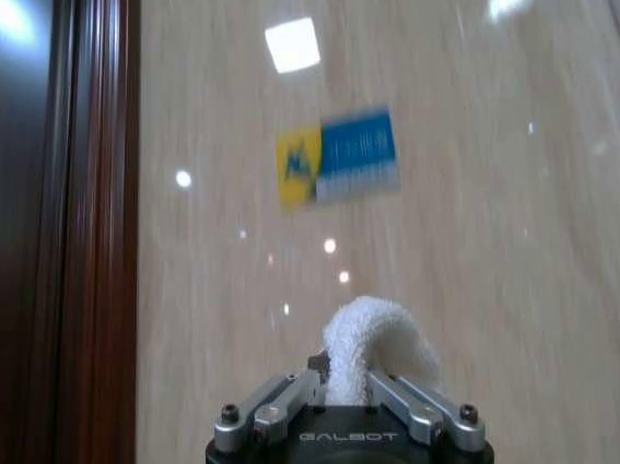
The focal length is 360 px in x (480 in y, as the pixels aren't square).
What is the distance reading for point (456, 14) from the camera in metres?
0.38

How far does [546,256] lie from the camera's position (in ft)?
1.00

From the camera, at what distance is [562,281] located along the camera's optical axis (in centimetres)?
29.8

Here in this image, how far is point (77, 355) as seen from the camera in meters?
0.35

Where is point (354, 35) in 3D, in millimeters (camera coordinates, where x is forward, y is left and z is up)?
(393, -50, 161)

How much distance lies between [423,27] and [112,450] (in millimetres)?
437

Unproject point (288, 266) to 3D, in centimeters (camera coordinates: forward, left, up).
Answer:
(34.6, 2.0, -2.5)

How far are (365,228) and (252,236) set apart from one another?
4.45 inches

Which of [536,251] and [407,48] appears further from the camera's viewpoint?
[407,48]

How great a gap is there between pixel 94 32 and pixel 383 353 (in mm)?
436

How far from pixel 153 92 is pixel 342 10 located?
229mm

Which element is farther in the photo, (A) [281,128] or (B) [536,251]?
(A) [281,128]

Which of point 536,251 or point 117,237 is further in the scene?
point 117,237

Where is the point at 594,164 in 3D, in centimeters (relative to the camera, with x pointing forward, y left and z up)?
(31.6, -25.7, 4.6)

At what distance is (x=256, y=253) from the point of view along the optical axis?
0.35 m

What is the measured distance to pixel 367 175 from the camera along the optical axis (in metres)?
0.35

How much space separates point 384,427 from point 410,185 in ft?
0.78

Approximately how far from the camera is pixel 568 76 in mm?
339

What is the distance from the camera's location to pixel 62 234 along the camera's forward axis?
1.220 feet

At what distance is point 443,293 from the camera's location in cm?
31.4

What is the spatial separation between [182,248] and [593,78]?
0.42 meters
